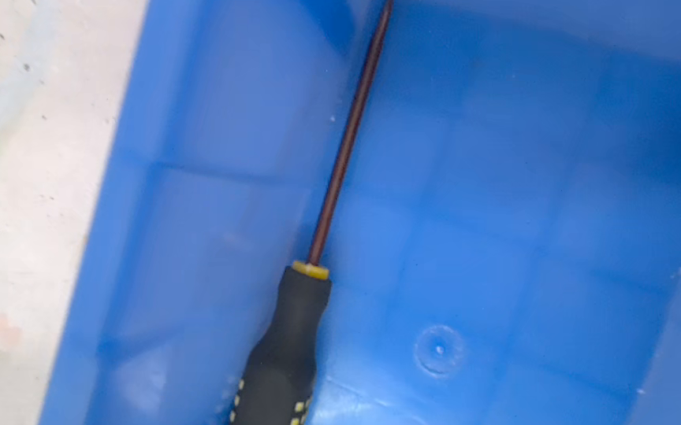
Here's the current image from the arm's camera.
the screwdriver at (273, 398) depth (from camera) (millimeters):
185
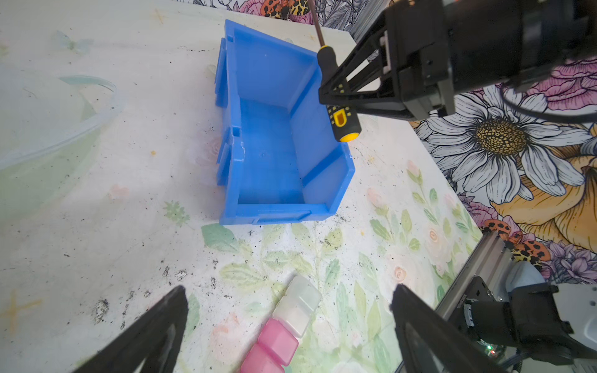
the screwdriver at (327, 63) depth (from camera) (millimeters):
207
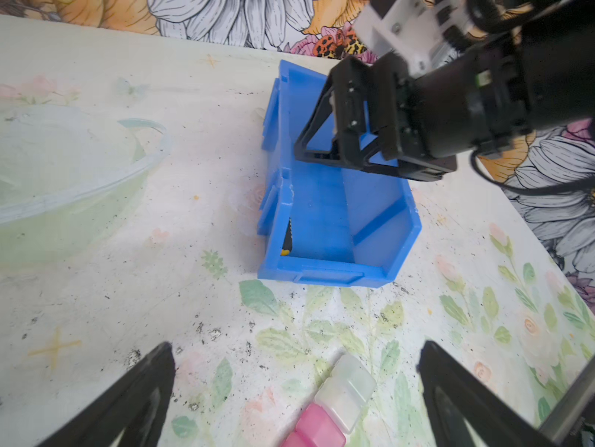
point (338, 57) depth (from camera) (millimeters):
593
